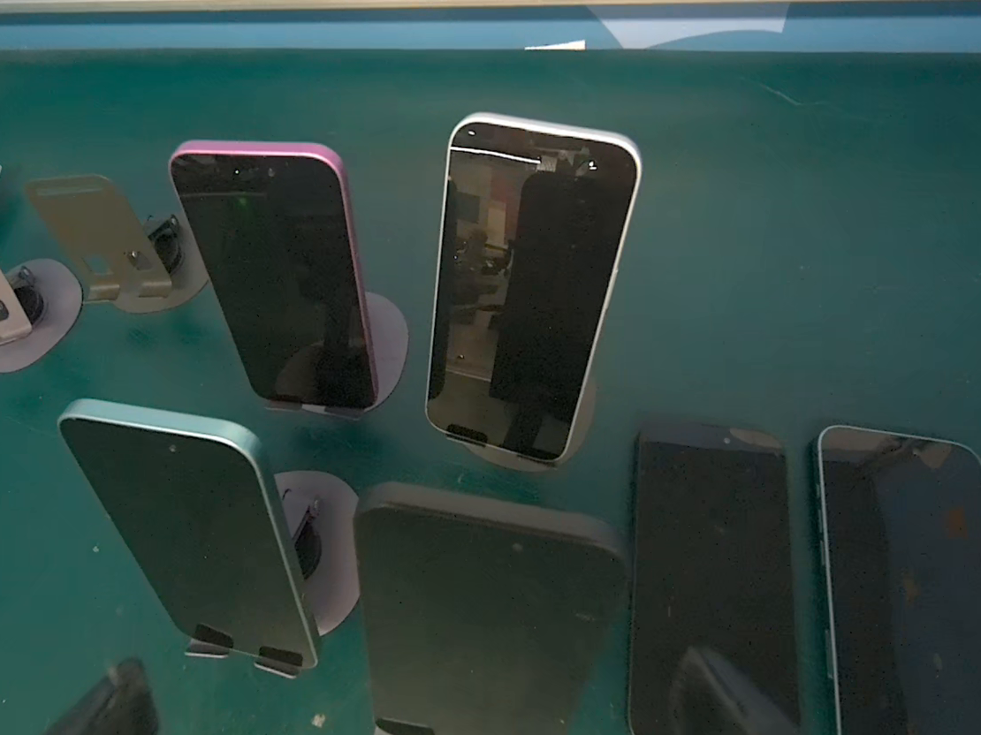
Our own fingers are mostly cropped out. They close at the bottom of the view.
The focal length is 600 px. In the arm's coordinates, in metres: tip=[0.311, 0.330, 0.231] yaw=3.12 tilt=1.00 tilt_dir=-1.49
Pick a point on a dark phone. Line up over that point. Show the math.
Dark phone: pixel (488, 613)
Going straight down, the gripper lands at: (455, 703)
Error right in the image ≈ 0.015 m
Error up in the image ≈ 0.020 m
Image right, in the arm's axes = (cos(yaw), sin(yaw)) = (cos(3.12), sin(3.12)) = (-1.000, 0.022)
Image up, in the arm's axes = (-sin(yaw), cos(yaw)) = (-0.022, -1.000)
Move = error right × image right + error up × image up = 0.015 × (-1.000, 0.022) + 0.020 × (-0.022, -1.000) = (-0.015, -0.020) m
Target = tip + move = (0.311, 0.330) + (-0.015, -0.020) = (0.296, 0.310) m
Distance to move = √((-0.015)² + (-0.020)²) = 0.025 m
Lined up before the move (within 0.02 m)? 0.025 ≥ 0.02, so no
